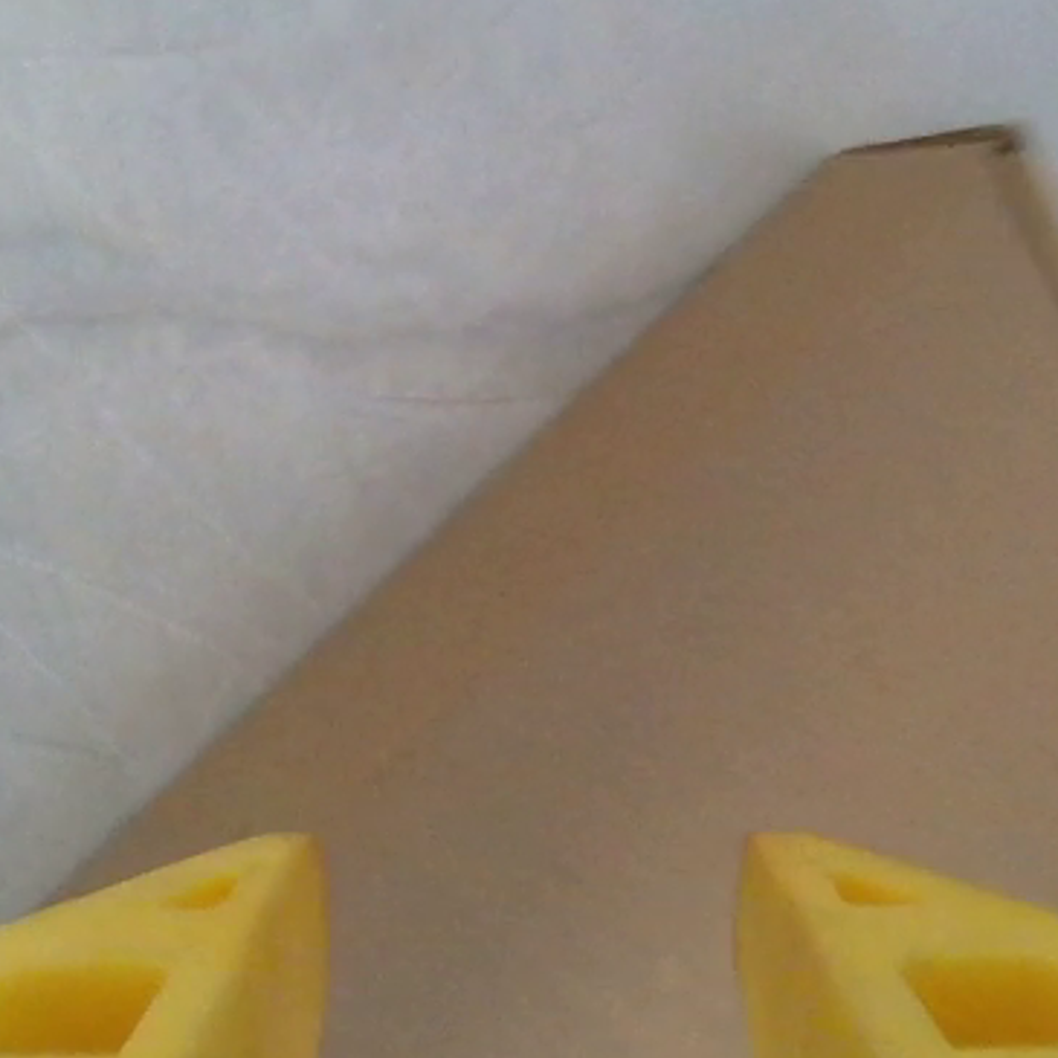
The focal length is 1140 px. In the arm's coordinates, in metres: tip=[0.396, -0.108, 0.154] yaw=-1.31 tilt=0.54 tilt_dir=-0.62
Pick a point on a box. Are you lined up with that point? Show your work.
Box: pixel (865, 569)
Spot straight below the gripper: (230, 574)
Offset right in the image ≈ 0.102 m
Offset up in the image ≈ 0.002 m
Image right, in the arm's axes = (cos(yaw), sin(yaw)) = (cos(-1.31), sin(-1.31)) = (0.258, -0.966)
Image up, in the arm's axes = (-sin(yaw), cos(yaw)) = (0.966, 0.258)
Move = offset right × image right + offset up × image up = 0.102 × (0.258, -0.966) + 0.002 × (0.966, 0.258) = (0.028, -0.098) m
Goal = tip + move = (0.396, -0.108) + (0.028, -0.098) = (0.424, -0.206) m
Length of the move = √(0.028² + (-0.098)²) = 0.102 m
Lined up (within 0.02 m)? 0.102 ≥ 0.02, so no
